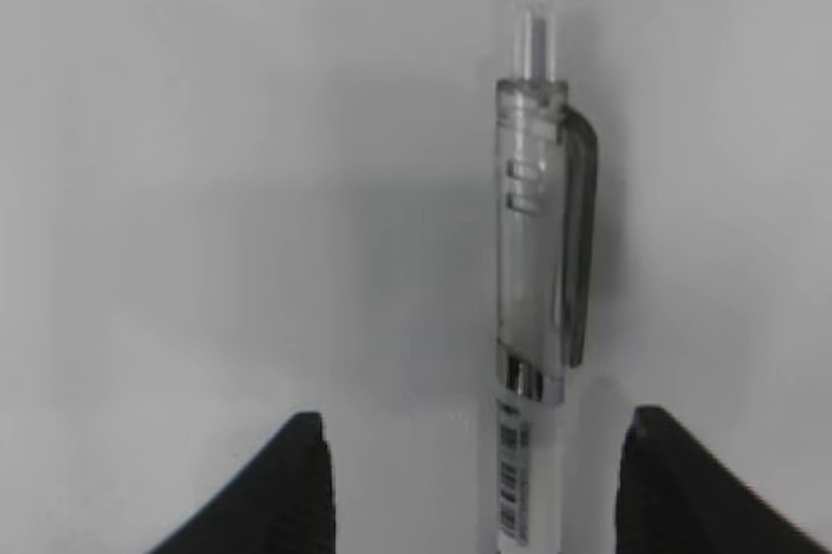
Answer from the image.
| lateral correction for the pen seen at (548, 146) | right |
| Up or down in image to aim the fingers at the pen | up |
